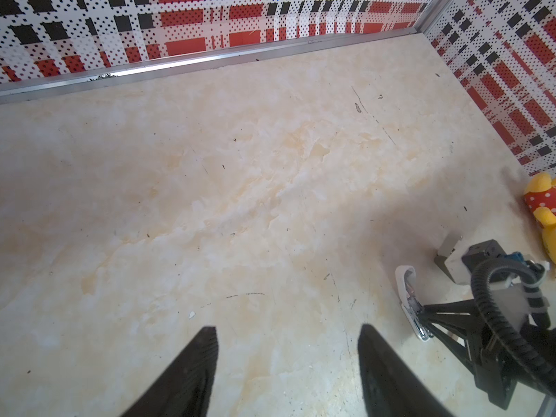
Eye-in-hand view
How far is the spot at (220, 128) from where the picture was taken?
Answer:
36.8 cm
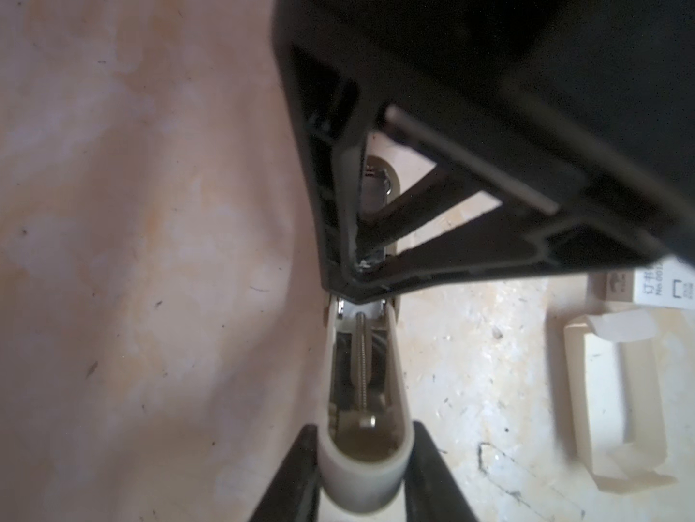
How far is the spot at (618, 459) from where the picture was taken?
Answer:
13.6 cm
